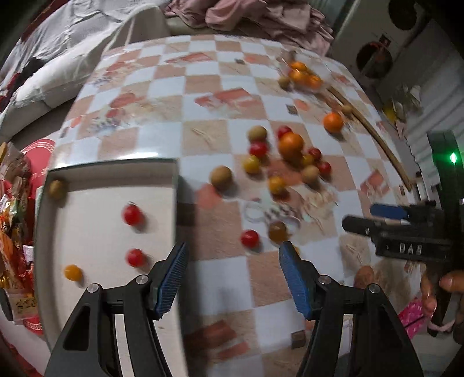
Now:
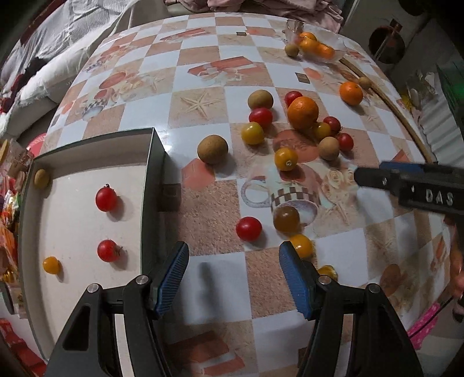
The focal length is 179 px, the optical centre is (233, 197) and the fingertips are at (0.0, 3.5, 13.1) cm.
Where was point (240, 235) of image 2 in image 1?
[243, 243]
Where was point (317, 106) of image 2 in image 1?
[302, 140]
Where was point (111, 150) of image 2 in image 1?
[133, 172]
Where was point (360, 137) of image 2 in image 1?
[338, 162]
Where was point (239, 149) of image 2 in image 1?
[241, 176]
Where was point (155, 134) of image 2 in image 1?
[175, 163]
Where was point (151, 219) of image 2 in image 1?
[176, 232]
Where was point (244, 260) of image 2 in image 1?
[246, 262]
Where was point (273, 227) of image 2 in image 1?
[267, 237]
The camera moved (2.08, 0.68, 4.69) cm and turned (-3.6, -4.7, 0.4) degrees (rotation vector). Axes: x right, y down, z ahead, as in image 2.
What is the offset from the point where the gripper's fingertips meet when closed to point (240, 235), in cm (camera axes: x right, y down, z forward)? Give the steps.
Match in image 1: (243, 243)
Lens distortion: small
Corrected for the turn = (243, 243) rotated by (3.6, 4.7, -0.4) degrees = (258, 231)
Parallax in x = 258 - 240 = 18 px
Pixels from centre = 258 - 233 = 25 px
Depth = (focal length * move right - pixels from centre * move ahead) / parallax = (179 * 2.08 - 25 * 4.69) / 18 = (372.32 - 117.25) / 18 = 255.07 / 18 = 14.2 cm
Right of the camera = (x - centre x) * depth / focal length = (240 - 233) * 14.2 / 179 = 0.6 cm
Down from the camera = (y - centre y) * depth / focal length = (235 - 197) * 14.2 / 179 = 3.0 cm
From the fingertips = (right, down, depth) - fingertips = (0.6, 3.0, 14.2) - (0.0, 3.5, 13.1) = (0.6, -0.5, 1.1) cm
Between the fingers? maybe
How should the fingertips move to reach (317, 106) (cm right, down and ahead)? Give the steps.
Match in image 1: (302, 140)
Lens distortion: too large to triangulate
Estimated depth ~ 15.4 cm
Right of the camera ~ 8.7 cm
Down from the camera ~ -9.5 cm
From the fingertips = (right, down, depth) - fingertips = (8.7, -9.5, 15.4) - (0.0, 3.5, 13.1) = (8.7, -13.0, 2.3) cm
Between the fingers? no
